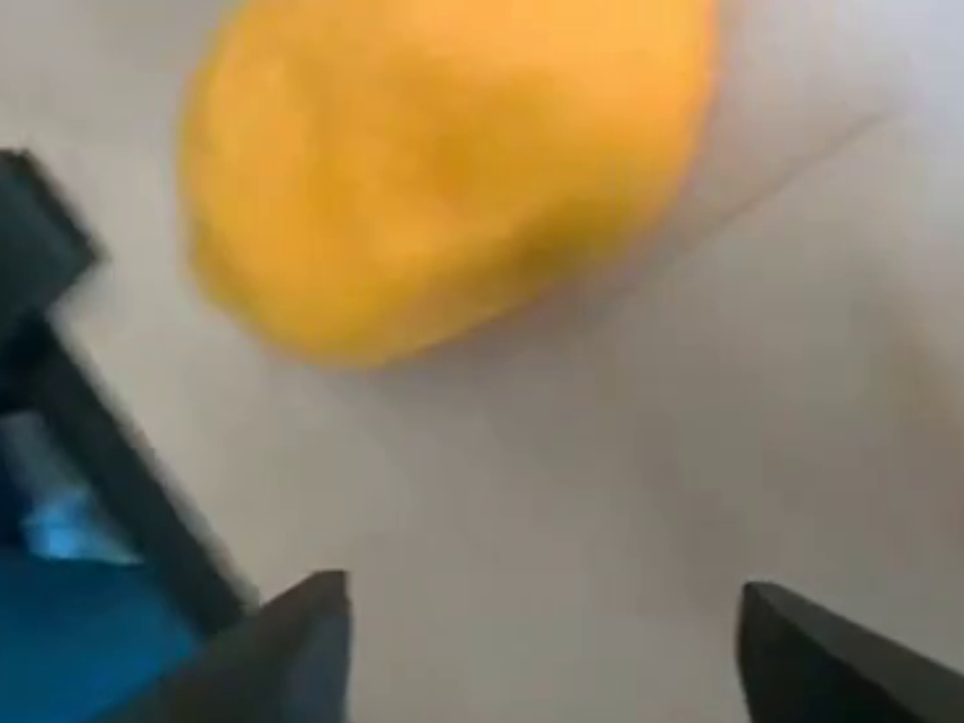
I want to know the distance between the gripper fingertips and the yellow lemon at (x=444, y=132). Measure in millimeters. Roughly 59 millimeters.
